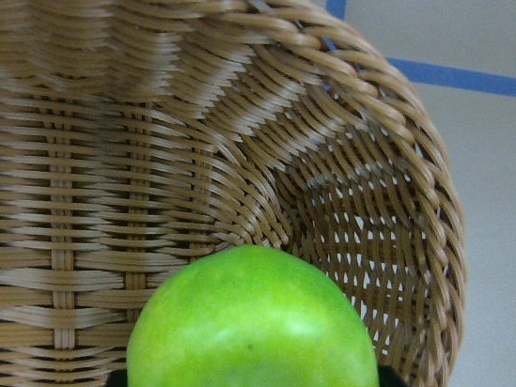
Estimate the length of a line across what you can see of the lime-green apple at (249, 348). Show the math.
Real size ≈ 7.4 cm
Edges: (128, 348), (372, 348)
Size in the image = 372 - 128 = 244 px
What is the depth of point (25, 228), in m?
0.182
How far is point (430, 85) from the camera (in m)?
0.226
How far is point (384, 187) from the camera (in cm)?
17.8
